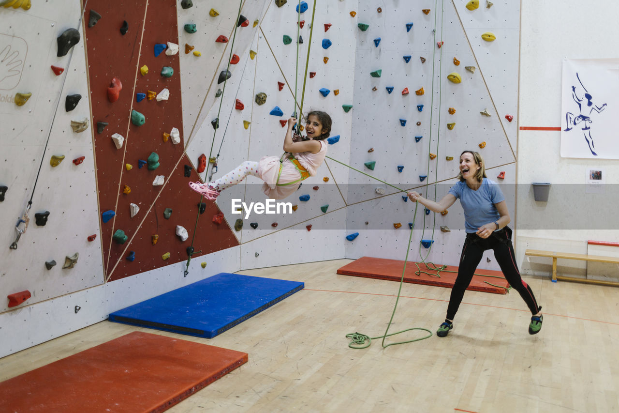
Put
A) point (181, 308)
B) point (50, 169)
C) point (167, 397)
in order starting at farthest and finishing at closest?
point (181, 308)
point (50, 169)
point (167, 397)

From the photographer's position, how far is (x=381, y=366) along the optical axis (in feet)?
9.57

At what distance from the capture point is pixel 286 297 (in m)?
4.26

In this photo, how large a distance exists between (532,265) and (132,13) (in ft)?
14.5

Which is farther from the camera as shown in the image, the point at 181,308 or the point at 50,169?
the point at 181,308

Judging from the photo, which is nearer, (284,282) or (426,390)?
(426,390)

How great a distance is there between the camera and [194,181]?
4258 mm

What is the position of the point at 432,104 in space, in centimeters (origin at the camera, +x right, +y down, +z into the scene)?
(132, -110, 553)

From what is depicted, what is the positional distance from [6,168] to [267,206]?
2.72 meters

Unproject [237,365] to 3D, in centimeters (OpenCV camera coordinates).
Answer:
(-40, 88, 283)

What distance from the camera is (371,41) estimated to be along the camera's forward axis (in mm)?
5711

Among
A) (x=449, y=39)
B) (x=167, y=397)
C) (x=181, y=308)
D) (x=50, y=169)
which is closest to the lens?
(x=167, y=397)

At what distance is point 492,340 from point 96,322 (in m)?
2.66

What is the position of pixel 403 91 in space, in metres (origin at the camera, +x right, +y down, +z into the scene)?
(1.03, -1.26, 5.61)

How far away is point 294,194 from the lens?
5414mm

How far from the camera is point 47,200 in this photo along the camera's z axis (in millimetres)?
3041

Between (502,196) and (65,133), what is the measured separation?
8.92 ft

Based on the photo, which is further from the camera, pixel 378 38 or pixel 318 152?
pixel 378 38

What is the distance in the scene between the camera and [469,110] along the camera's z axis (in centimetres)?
542

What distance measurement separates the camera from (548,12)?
516cm

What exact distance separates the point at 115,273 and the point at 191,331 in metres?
0.75

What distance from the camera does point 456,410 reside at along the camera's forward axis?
2389mm

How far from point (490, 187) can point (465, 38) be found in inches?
107
